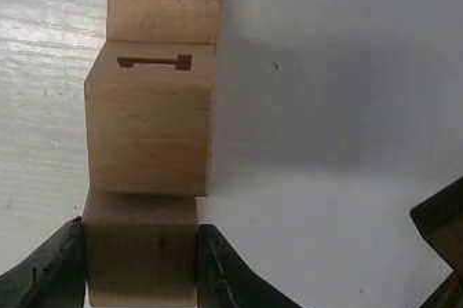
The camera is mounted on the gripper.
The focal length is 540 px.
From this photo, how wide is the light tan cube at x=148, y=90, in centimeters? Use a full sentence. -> To fit around the light tan cube at x=148, y=90, the fingers should spread 2.8 centimeters.
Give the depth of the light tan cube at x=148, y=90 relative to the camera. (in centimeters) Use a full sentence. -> The distance from the camera to the light tan cube at x=148, y=90 is 12.1 centimeters.
